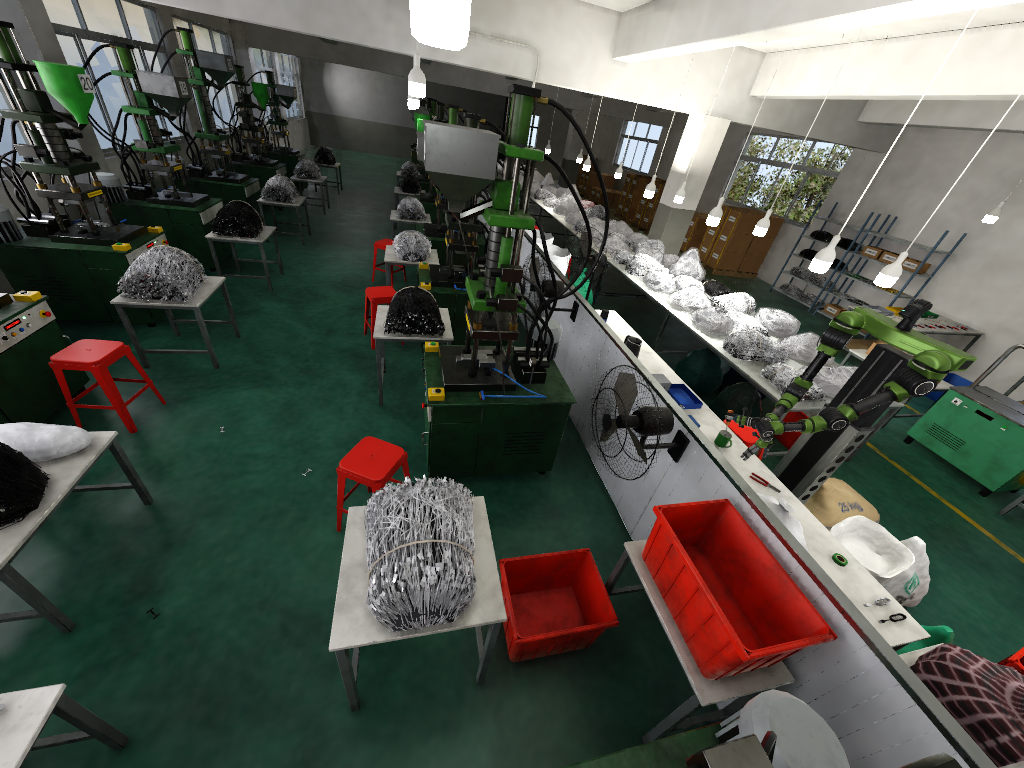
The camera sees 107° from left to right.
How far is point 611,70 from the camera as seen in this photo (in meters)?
5.331

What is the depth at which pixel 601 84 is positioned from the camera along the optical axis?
540.3cm

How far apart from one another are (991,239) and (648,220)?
24.009 feet

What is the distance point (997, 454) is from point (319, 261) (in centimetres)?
856.8

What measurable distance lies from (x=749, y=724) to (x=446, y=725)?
1352 mm

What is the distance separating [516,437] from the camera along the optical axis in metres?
2.783

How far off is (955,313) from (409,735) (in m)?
9.175

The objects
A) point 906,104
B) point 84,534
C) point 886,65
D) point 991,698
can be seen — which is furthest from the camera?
point 906,104

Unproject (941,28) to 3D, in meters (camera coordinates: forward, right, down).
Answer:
(3.707, 4.172, -3.453)

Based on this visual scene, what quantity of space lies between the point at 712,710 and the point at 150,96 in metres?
7.447

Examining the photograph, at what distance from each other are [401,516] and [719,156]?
1313.8 cm

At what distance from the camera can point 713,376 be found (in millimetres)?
4383

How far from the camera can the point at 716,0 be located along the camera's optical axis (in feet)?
11.368

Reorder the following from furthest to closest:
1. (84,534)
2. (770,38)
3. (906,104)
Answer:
1. (906,104)
2. (770,38)
3. (84,534)

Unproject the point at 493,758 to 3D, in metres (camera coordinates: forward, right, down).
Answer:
(1.719, -0.083, 1.687)

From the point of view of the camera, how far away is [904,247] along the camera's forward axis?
22.138 feet

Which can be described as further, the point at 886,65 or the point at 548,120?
the point at 548,120

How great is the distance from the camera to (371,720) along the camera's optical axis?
176.1cm

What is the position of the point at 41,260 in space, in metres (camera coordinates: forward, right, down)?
(3.440, -4.241, -1.113)

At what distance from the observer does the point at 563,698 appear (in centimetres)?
193.8

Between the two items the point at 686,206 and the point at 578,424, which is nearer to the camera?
the point at 578,424

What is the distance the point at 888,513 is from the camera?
11.119 ft

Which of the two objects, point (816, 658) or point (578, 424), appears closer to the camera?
point (816, 658)
